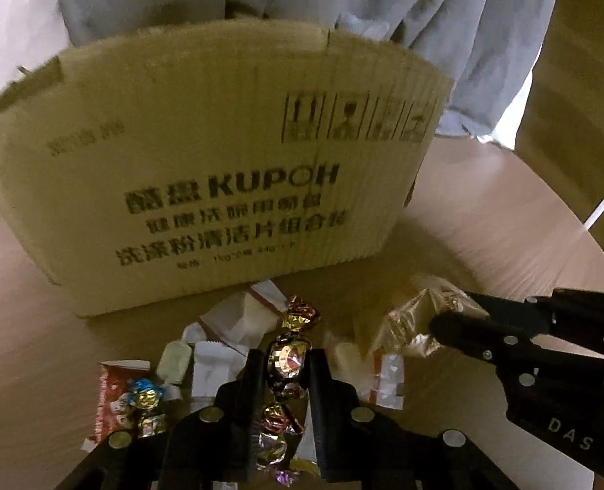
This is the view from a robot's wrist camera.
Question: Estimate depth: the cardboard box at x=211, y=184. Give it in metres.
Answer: 0.128 m

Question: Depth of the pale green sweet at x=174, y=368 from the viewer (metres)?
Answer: 0.151 m

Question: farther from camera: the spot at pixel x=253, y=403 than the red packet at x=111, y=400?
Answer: No

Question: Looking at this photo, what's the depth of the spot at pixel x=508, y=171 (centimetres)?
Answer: 43.7 cm

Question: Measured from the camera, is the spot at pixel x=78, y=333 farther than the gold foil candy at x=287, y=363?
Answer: Yes

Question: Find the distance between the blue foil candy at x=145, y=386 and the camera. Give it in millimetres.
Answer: 132 mm

